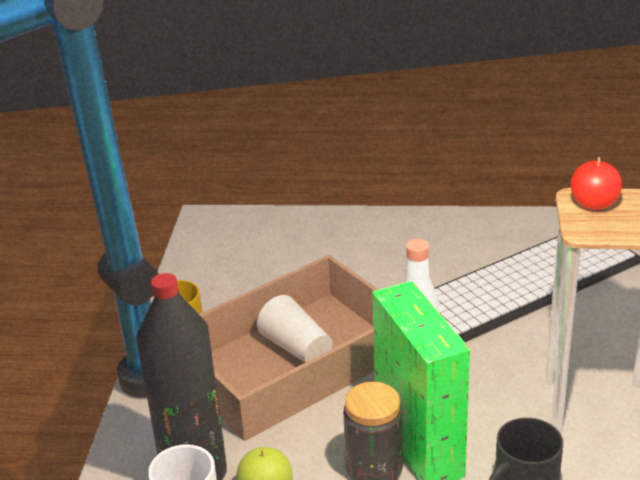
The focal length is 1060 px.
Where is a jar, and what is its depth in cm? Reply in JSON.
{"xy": [373, 432], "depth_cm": 131.3}
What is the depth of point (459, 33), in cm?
385.3
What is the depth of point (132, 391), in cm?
153.3
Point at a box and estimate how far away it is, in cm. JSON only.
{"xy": [424, 379], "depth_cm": 126.8}
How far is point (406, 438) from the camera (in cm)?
138.6
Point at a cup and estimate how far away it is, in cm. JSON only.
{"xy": [292, 329], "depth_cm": 155.7}
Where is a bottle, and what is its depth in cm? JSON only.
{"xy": [180, 374], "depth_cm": 126.8}
